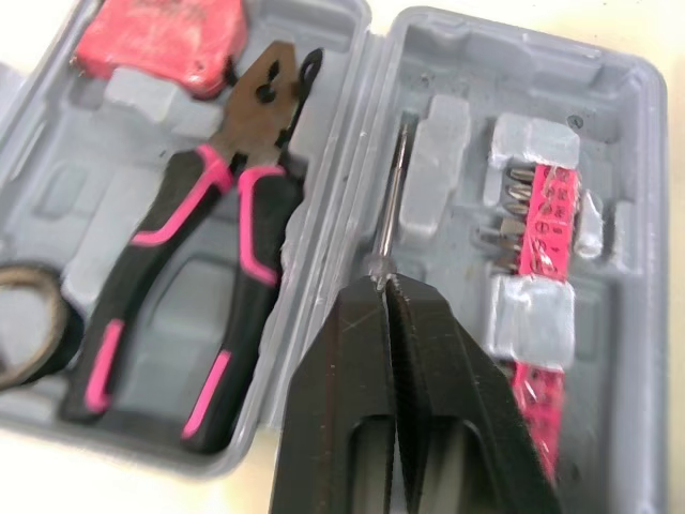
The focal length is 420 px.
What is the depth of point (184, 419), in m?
0.14
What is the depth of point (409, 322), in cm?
7.3
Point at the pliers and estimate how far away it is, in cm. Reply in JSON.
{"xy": [260, 220], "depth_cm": 15.0}
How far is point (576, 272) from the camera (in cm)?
15.9
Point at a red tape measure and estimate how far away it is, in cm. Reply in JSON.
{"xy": [161, 36], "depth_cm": 16.9}
